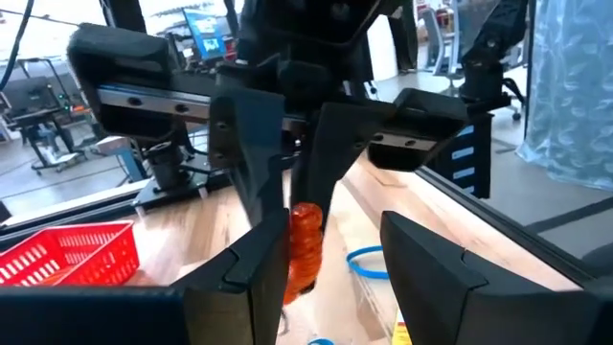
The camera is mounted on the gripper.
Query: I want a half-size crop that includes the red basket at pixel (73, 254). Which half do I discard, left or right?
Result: Right
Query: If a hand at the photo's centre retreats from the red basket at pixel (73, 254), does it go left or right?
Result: Right
